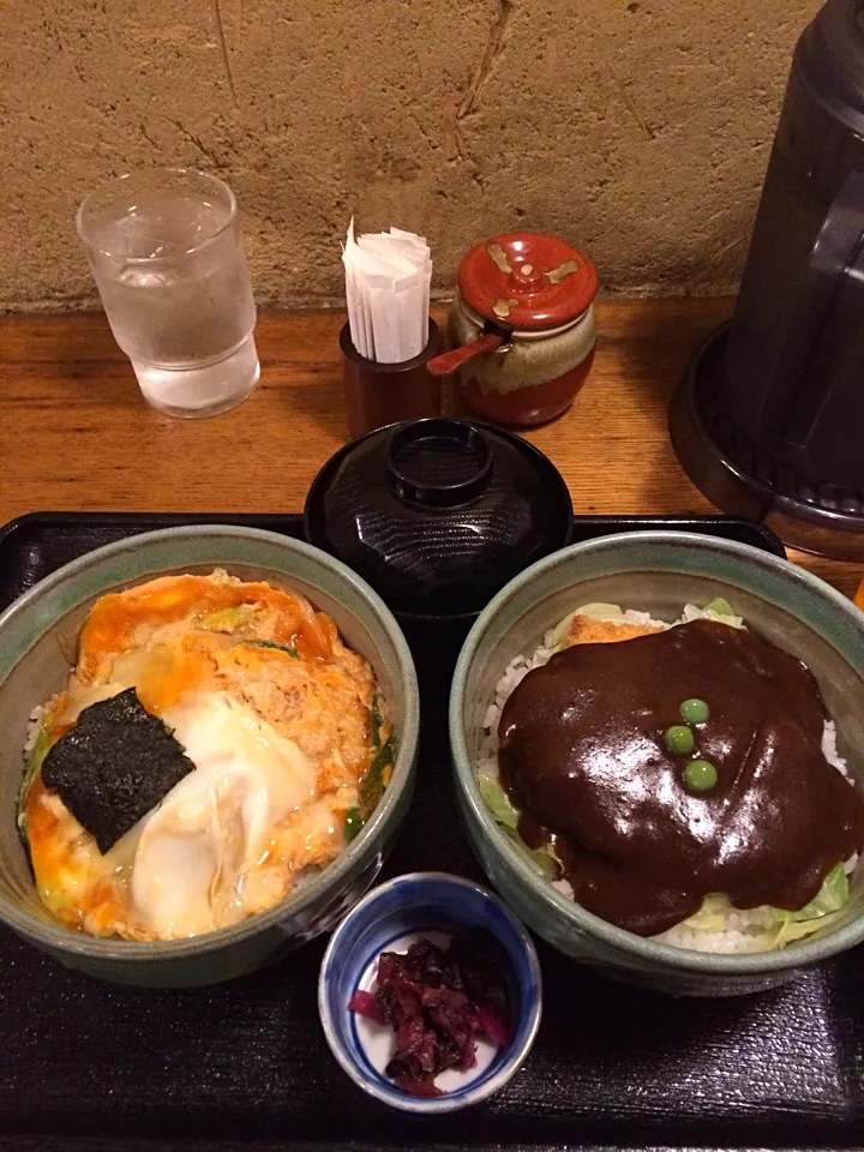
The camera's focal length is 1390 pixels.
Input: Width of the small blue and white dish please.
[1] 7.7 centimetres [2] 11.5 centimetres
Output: 1
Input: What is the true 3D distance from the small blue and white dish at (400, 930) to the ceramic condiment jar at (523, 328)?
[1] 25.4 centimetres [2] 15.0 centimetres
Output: 1
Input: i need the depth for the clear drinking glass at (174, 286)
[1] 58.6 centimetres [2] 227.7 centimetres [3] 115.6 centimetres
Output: 1
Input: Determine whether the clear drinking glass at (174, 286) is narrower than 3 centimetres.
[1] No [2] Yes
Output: 1
